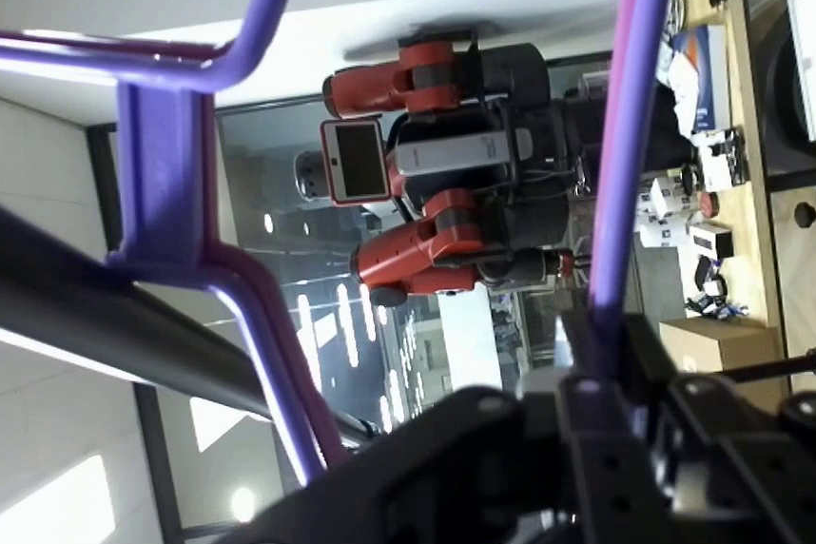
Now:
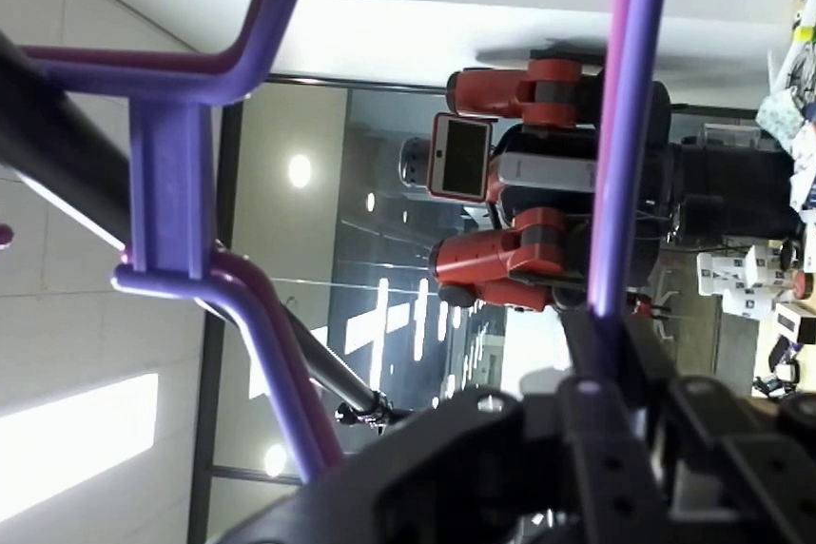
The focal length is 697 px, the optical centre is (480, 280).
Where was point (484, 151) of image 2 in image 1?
[378, 148]
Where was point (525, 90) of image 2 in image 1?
[402, 80]
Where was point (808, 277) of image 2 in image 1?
[713, 196]
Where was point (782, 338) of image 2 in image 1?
[702, 257]
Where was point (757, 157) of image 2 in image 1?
hidden
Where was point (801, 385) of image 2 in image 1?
[730, 296]
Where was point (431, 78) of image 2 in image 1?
[298, 88]
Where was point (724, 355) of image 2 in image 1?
[646, 284]
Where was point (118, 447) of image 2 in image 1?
[80, 541]
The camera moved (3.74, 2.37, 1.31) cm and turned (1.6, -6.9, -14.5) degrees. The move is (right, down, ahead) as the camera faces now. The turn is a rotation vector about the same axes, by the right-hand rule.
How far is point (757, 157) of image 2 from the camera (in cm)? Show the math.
Same point in image 1: hidden, so can't triangulate
Estimated depth ≈ 178.3 cm
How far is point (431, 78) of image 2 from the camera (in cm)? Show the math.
Same point in image 1: (298, 88)
Lens distortion: small
With the camera's turn undone = (298, 88) rotated by (-1.6, 6.9, 14.5) degrees = (435, 84)
Shift in y = 84 - 78 = 6 px, too small to triangulate
Estimated depth ≈ 277.1 cm
